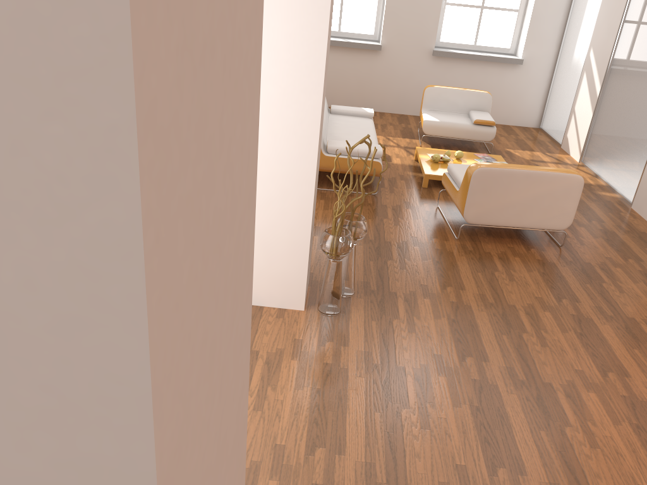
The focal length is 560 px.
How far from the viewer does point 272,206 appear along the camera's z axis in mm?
3187

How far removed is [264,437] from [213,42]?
226 centimetres

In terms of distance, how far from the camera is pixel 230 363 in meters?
0.83

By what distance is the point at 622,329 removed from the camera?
11.8 feet

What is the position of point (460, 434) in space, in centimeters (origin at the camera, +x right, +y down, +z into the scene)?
(65, 90, 264)

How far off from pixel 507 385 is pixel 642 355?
101 centimetres

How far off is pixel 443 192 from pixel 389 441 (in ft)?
11.7

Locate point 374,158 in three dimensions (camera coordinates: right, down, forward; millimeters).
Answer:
(490, -803, 5336)

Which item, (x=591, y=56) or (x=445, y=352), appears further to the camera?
(x=591, y=56)

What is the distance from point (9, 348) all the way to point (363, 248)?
3.95 metres

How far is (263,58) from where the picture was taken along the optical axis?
284 centimetres

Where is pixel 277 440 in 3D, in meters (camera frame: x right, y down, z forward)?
(-0.20, 0.88, 2.50)

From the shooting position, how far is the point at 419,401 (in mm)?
2814

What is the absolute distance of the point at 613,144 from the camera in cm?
634

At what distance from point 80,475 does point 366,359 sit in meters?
2.67

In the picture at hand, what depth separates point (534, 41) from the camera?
27.1 ft

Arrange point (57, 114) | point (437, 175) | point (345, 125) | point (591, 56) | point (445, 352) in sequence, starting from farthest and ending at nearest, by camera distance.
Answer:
1. point (591, 56)
2. point (345, 125)
3. point (437, 175)
4. point (445, 352)
5. point (57, 114)

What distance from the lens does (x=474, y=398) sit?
287 cm

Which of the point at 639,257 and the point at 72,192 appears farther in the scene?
the point at 639,257

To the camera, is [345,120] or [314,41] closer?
[314,41]

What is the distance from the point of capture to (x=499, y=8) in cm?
840

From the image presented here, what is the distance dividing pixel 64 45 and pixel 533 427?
2848mm

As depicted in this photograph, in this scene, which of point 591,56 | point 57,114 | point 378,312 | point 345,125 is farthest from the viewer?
point 591,56
